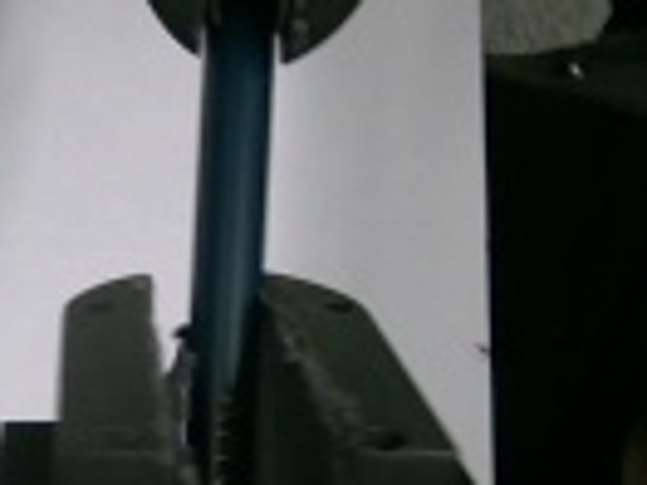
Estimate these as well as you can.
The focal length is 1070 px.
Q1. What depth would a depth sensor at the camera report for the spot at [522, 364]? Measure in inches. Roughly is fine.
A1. Somewhere near 15 inches.

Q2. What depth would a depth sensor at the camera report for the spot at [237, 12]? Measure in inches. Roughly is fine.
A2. Somewhere near 4 inches.

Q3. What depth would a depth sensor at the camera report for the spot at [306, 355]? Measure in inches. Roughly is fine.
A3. Somewhere near 4 inches.

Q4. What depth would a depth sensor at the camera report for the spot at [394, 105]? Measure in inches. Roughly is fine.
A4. Somewhere near 10 inches.

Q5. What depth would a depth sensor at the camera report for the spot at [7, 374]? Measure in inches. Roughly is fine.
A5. Somewhere near 8 inches.

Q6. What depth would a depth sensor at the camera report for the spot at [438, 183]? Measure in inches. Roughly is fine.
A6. Somewhere near 10 inches.

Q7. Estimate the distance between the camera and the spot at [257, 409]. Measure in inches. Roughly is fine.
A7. Its depth is about 4 inches.

